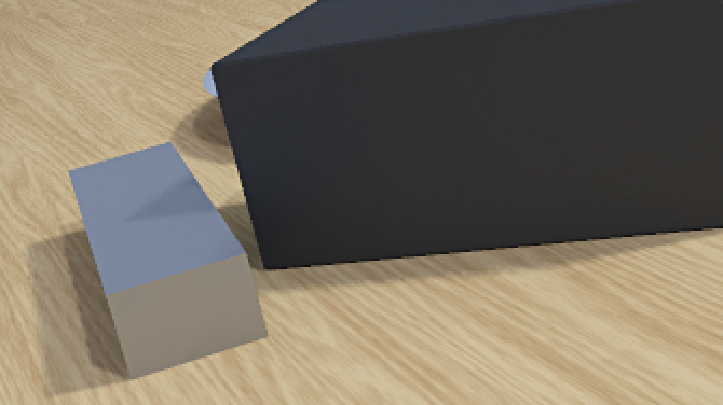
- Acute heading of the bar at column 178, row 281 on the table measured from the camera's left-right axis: 75°
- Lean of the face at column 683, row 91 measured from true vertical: 0°
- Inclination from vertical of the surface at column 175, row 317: 0°
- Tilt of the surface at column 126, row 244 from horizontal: 0°
